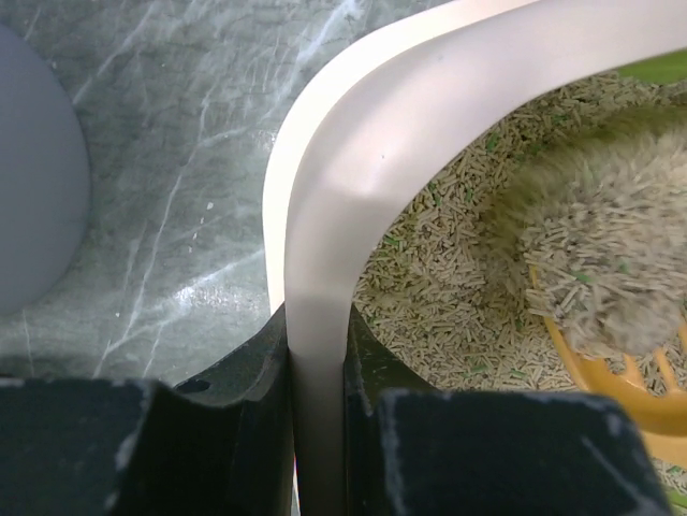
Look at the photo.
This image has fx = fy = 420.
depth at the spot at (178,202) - 25 cm.
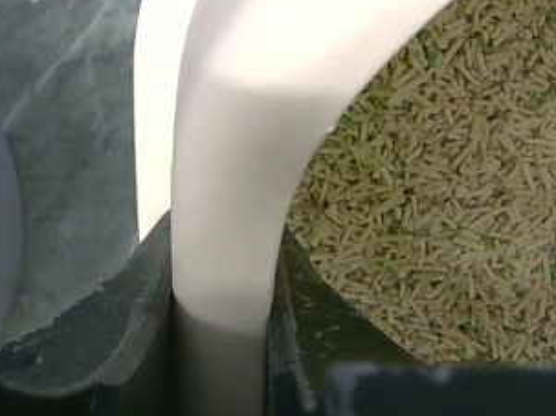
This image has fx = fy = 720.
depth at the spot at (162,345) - 9 cm.
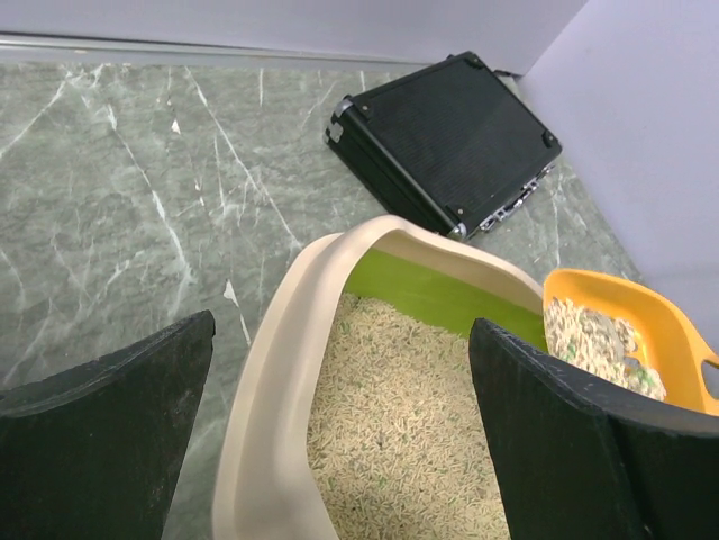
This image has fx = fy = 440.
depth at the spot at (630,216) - 71 cm.
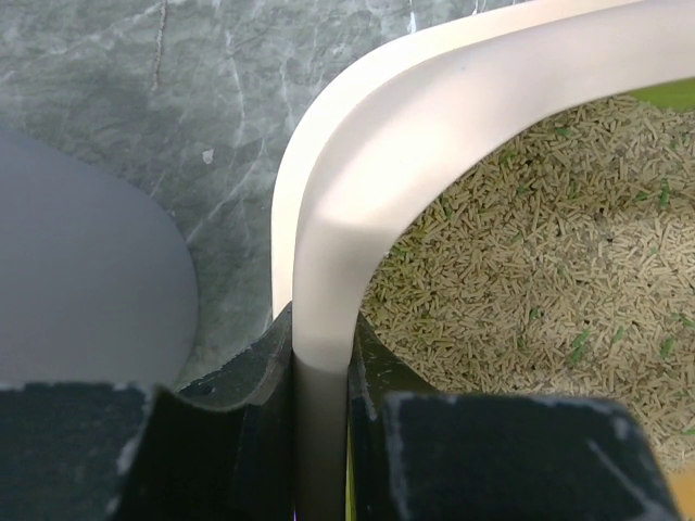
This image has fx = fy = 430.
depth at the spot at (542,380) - 23 cm.
